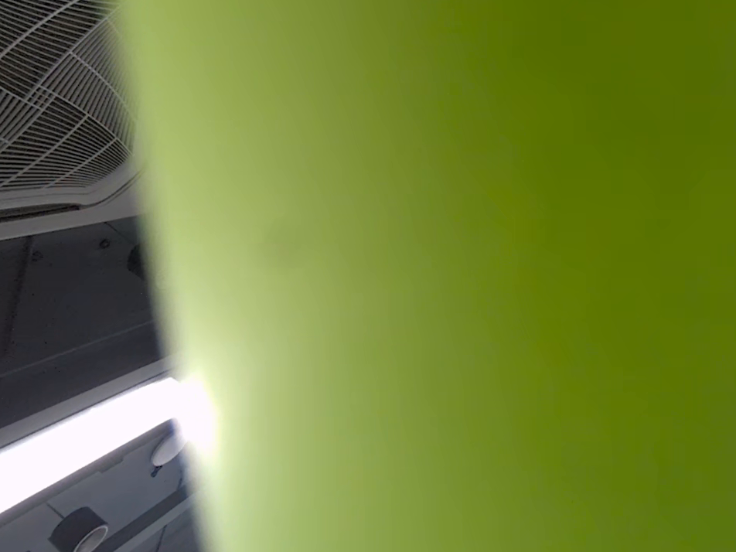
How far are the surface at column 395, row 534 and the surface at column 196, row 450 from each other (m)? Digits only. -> 0.022
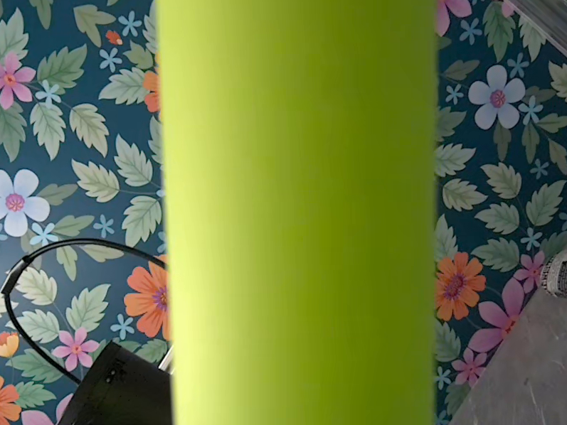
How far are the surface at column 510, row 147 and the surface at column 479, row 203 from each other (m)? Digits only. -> 0.093
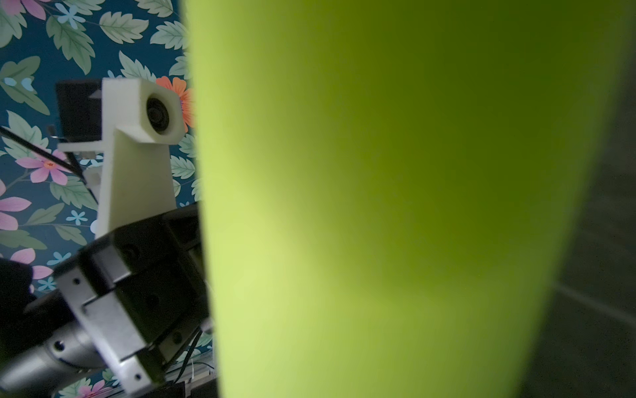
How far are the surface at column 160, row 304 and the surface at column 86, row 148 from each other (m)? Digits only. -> 0.077
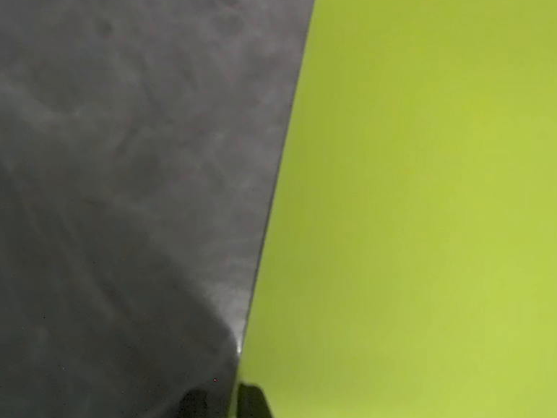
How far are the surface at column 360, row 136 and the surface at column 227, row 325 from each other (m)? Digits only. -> 0.045
